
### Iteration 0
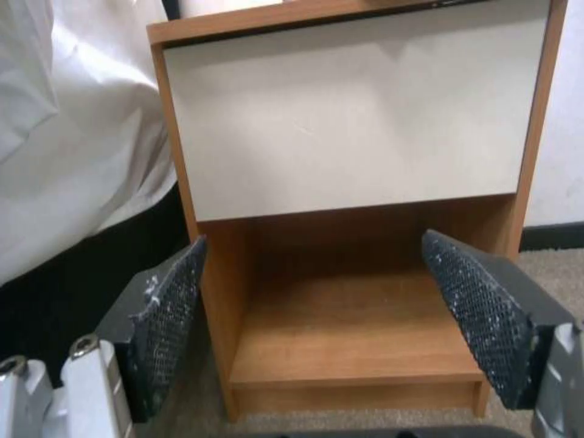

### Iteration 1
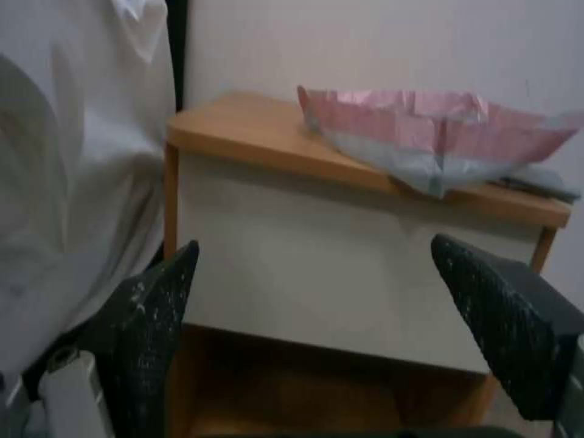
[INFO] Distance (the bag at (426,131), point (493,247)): 5 inches.
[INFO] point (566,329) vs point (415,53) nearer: Point (566,329).
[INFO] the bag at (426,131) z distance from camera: 10 inches.
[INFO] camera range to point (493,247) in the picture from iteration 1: 12 inches.
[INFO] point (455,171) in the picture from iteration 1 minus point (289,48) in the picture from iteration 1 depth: -12 inches.
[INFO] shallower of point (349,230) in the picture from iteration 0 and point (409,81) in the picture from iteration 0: Point (409,81) in the picture from iteration 0.
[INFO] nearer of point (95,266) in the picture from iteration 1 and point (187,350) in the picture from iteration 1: Point (95,266) in the picture from iteration 1.
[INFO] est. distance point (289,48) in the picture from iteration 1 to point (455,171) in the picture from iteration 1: 15 inches.
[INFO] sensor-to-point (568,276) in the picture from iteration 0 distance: 25 inches.
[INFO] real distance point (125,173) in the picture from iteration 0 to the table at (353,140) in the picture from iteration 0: 10 inches.
